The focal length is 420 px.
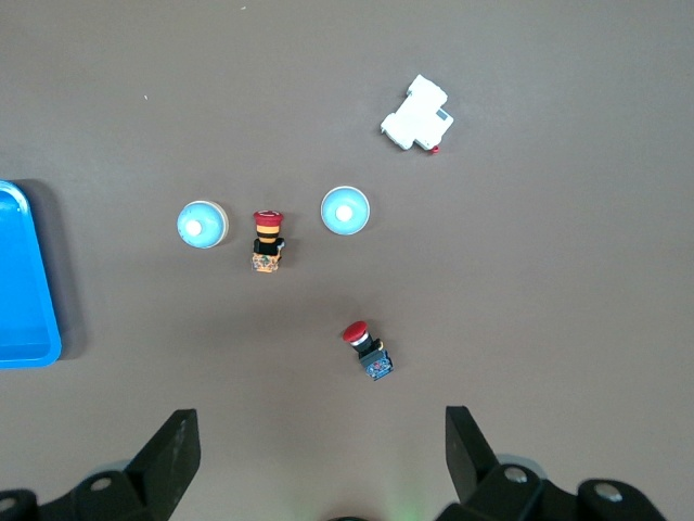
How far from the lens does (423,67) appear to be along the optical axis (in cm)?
51.5

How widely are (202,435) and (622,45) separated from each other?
0.78 metres

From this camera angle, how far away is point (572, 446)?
624 mm

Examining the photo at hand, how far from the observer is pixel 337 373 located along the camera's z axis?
24.09 inches

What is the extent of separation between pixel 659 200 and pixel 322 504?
2.153 ft

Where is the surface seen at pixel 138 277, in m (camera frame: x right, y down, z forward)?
(-0.299, 0.021, 0.592)

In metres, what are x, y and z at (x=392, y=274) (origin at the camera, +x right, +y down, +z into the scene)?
(0.058, 0.016, 0.576)

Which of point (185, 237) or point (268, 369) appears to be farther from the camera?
point (268, 369)

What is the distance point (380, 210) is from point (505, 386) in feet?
1.04

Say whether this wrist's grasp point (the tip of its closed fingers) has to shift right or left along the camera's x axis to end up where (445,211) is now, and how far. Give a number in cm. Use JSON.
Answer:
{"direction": "right", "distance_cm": 13.7}

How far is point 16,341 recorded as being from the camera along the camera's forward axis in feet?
2.03

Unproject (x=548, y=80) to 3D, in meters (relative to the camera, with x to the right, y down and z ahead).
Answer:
(0.245, -0.223, 0.512)

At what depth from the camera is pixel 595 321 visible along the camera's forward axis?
0.58 metres

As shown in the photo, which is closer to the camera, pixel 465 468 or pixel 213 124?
pixel 465 468

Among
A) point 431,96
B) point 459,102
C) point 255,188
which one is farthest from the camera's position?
point 255,188

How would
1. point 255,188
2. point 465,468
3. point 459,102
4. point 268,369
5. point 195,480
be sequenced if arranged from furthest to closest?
point 195,480, point 268,369, point 255,188, point 459,102, point 465,468

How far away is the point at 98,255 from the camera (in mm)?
587

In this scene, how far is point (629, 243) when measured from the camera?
1.814 feet

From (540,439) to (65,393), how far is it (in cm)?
72.5

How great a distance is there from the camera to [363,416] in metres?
0.63

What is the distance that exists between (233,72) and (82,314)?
1.333 feet

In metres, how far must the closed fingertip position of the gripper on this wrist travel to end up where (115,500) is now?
0.08

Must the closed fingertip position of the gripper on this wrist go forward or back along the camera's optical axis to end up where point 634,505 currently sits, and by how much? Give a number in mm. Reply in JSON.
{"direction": "back", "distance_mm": 73}

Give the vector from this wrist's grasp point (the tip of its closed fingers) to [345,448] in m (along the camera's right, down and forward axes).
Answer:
(0.005, 0.225, 0.476)

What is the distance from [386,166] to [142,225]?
1.122ft

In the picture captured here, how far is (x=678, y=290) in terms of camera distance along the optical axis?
564 mm
